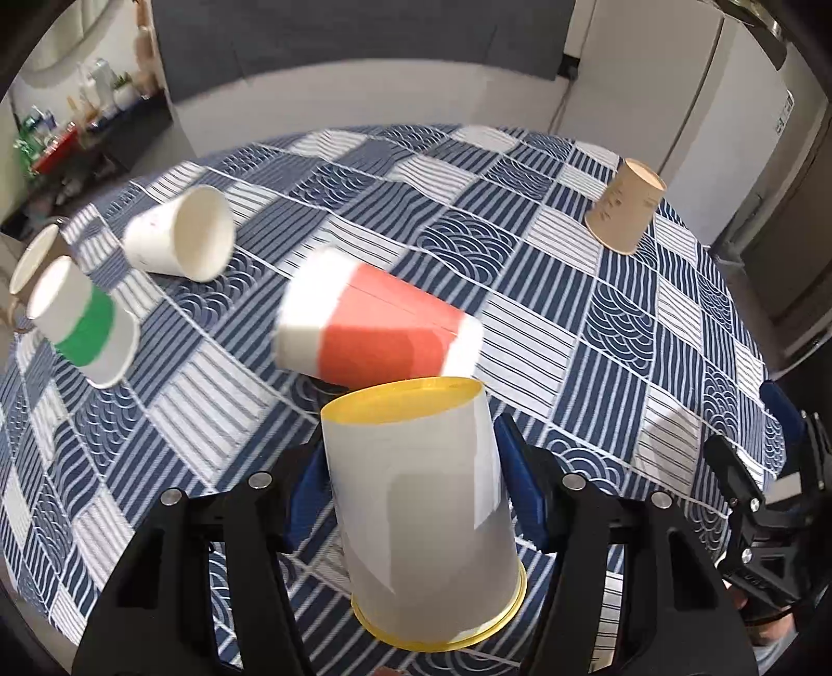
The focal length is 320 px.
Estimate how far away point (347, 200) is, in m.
0.273
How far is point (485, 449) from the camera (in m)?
0.092
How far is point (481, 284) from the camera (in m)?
0.235
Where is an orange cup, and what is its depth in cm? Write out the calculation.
Location: (380, 333)
Opposite edges: (283, 300), (477, 361)
Apparent size = √((477 − 283)² + (361 − 300)²) = 203 px
True size ≈ 9.3 cm
Distance from the camera = focal length × true size ÷ apparent size = 320 × 9.3 ÷ 203 = 14.7 cm
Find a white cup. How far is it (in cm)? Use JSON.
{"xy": [421, 515], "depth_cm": 7.9}
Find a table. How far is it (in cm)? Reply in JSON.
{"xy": [650, 333], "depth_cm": 22.9}
